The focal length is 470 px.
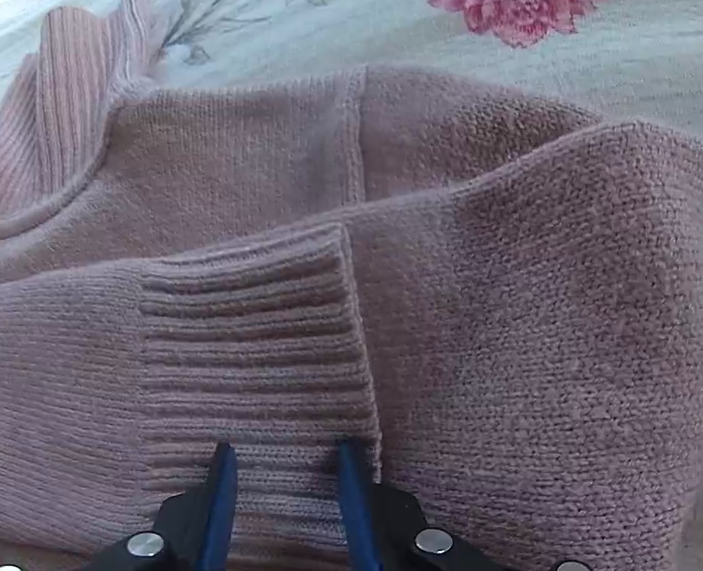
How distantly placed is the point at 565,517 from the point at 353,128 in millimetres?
113

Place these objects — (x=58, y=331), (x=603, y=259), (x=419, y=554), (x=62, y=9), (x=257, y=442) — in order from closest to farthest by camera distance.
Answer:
(x=419, y=554) < (x=603, y=259) < (x=257, y=442) < (x=58, y=331) < (x=62, y=9)

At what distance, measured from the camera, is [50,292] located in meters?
0.144

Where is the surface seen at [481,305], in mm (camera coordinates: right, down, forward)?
(30, 4, 106)

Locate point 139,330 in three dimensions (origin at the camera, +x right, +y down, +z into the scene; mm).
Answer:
(-64, 13, 132)

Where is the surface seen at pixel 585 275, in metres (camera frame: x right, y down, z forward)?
(0.052, -0.003, 0.095)

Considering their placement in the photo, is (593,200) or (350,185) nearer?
(593,200)

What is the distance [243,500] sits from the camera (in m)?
0.111

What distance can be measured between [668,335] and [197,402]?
0.122 metres

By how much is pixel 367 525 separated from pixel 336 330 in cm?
4.9

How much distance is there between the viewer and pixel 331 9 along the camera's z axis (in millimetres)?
167

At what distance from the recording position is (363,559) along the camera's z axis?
0.248 ft

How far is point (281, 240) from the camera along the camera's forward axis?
0.404 ft

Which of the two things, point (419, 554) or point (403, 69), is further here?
point (403, 69)

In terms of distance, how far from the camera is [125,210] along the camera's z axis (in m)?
0.156

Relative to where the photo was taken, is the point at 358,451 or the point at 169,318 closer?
the point at 358,451

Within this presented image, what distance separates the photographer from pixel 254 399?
0.120 metres

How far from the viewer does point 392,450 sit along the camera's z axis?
110mm

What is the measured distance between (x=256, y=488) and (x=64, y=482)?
0.239ft

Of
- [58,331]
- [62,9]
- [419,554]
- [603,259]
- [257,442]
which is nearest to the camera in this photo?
[419,554]

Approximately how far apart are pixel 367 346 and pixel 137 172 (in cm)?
10.8

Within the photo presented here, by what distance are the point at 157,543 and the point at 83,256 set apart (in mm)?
128

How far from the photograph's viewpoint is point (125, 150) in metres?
0.159
